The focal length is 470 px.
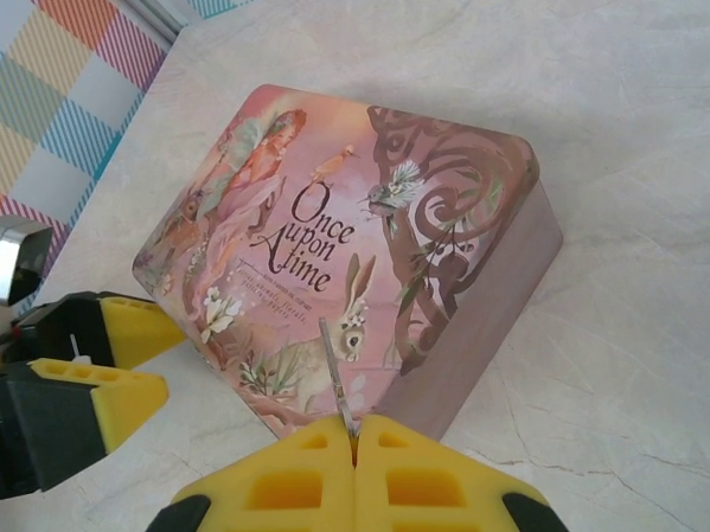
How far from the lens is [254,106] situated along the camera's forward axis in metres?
0.335

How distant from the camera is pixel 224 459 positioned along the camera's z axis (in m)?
0.337

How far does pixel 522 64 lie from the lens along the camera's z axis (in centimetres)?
34.4

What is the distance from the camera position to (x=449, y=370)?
22.7 cm

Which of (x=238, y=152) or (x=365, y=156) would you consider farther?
(x=238, y=152)

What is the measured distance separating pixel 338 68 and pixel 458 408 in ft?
1.166

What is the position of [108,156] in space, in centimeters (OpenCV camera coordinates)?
(-40.6, -18.0, 75.6)

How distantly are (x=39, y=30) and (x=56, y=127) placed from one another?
0.444ft

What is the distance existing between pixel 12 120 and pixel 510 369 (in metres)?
0.739

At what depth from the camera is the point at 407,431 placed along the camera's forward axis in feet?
0.270

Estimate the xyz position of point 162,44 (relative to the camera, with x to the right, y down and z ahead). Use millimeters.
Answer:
(-337, -389, 807)

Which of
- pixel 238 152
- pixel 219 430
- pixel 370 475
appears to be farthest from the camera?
pixel 219 430

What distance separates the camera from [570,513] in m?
0.216

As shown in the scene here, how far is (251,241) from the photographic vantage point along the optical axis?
0.276 meters

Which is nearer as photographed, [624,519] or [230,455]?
[624,519]

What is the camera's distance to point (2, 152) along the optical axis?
0.640 meters

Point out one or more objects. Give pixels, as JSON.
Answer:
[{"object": "key", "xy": [338, 379]}]

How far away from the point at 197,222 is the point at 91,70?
58.2 cm
